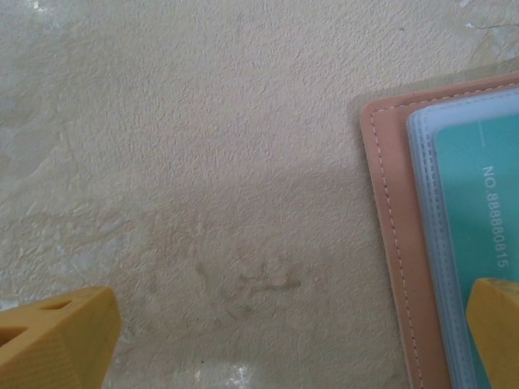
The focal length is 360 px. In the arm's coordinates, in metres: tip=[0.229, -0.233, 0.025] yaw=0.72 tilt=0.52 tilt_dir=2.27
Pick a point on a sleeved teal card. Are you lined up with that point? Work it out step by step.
Sleeved teal card: pixel (509, 169)
Spot straight below the gripper: (289, 286)
Offset right in the image: about 0.058 m
Offset up in the image: about 0.034 m
Image right, in the arm's axes = (cos(yaw), sin(yaw)) = (cos(0.72), sin(0.72)) = (0.752, 0.659)
Image up, in the arm's axes = (-sin(yaw), cos(yaw)) = (-0.659, 0.752)
Move = offset right * image right + offset up * image up = 0.058 * (0.752, 0.659) + 0.034 * (-0.659, 0.752) = (0.021, 0.064) m
Target = tip + move = (0.229, -0.233) + (0.021, 0.064) = (0.250, -0.169) m
Length of the move = sqrt(0.021^2 + 0.064^2) = 0.067 m
Lined up (within 0.02 m)? 0.067 >= 0.02, so no
